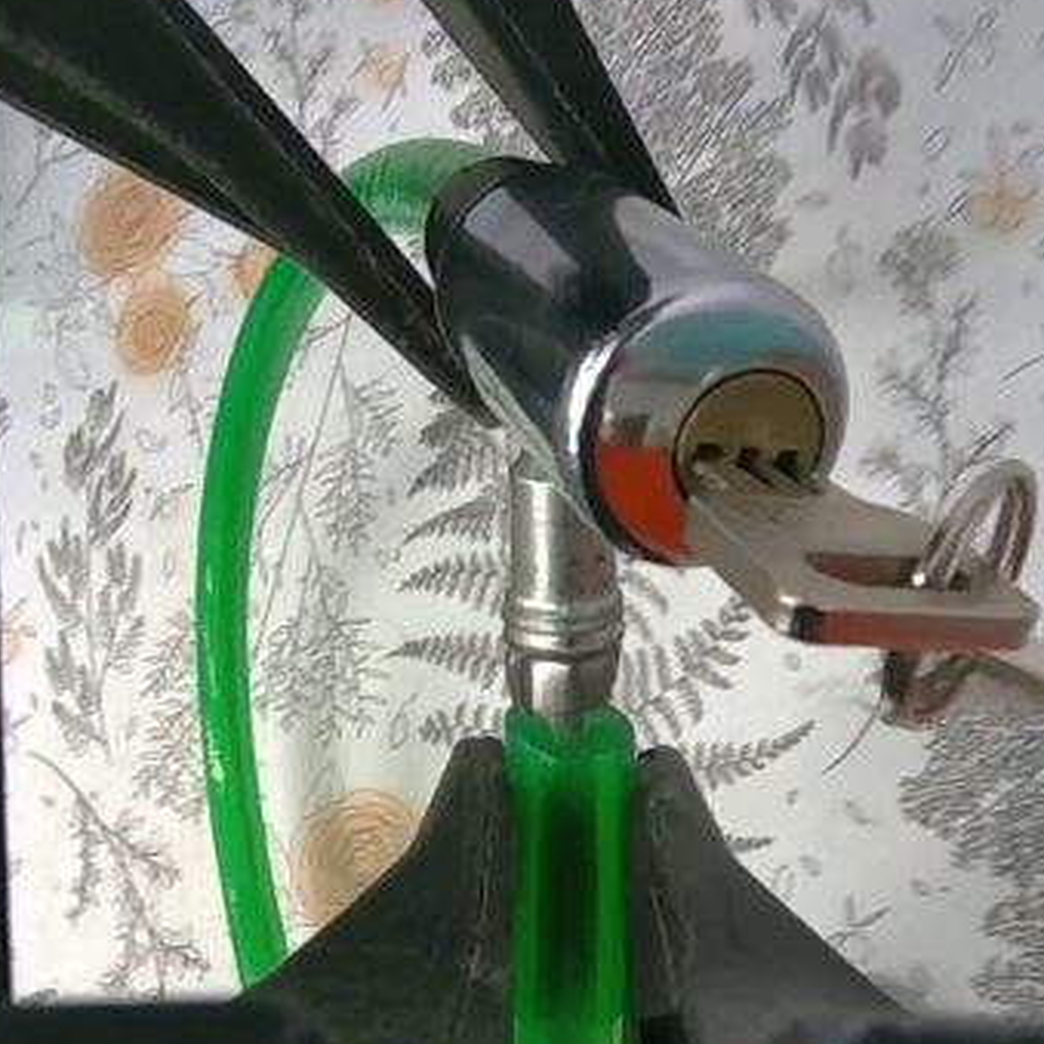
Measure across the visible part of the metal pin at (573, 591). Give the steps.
Real size ≈ 1.0 cm
Edge pixels: (506, 591), (620, 591)
Size in the image = 620 − 506 = 114 px
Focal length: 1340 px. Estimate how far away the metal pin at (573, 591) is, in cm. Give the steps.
Depth = focal length × real size / size in the image = 1340 × 1.0 / 114 = 11.8 cm
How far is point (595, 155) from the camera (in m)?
0.124
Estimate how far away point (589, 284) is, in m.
0.092
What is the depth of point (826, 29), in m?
0.338
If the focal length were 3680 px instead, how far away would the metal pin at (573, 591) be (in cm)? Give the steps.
Depth = focal length × real size / size in the image = 3680 × 1.0 / 114 = 32.3 cm
